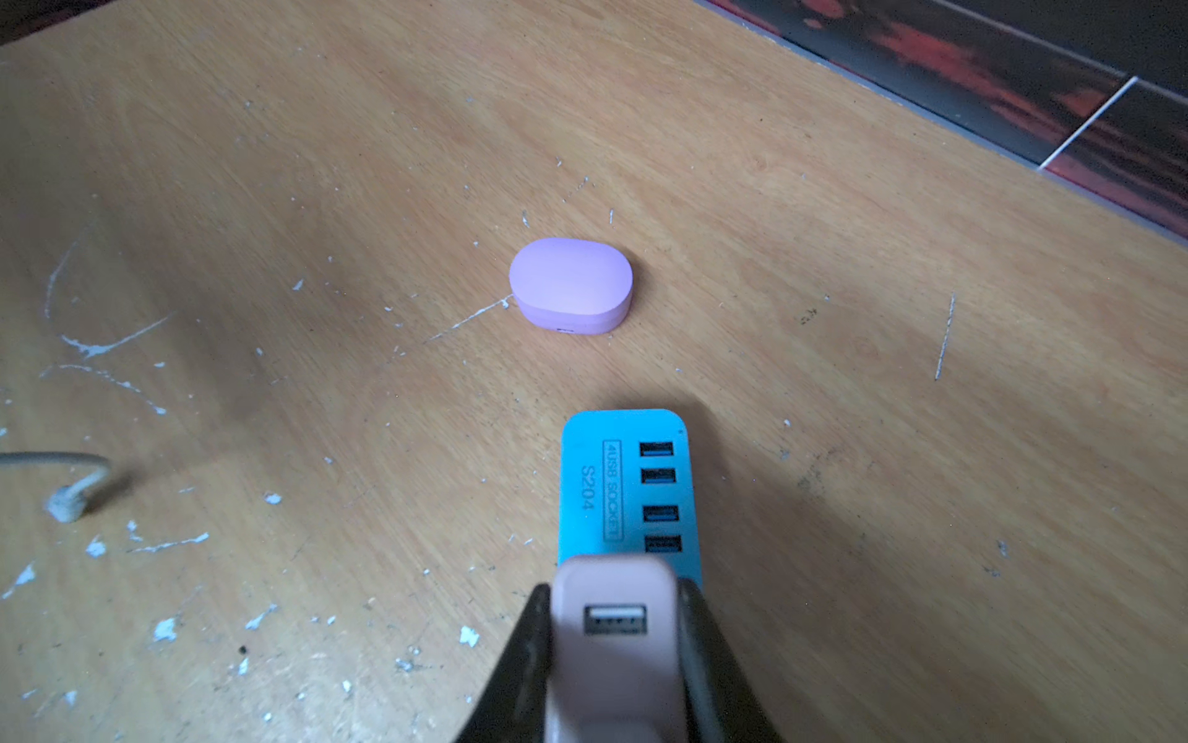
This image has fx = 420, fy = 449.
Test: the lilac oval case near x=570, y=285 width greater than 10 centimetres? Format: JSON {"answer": false}
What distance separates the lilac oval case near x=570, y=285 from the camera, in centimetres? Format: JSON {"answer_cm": 19.8}
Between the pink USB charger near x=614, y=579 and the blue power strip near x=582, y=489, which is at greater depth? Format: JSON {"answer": "blue power strip"}
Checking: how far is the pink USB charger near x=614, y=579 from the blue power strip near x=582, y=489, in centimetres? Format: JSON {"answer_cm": 6.6}
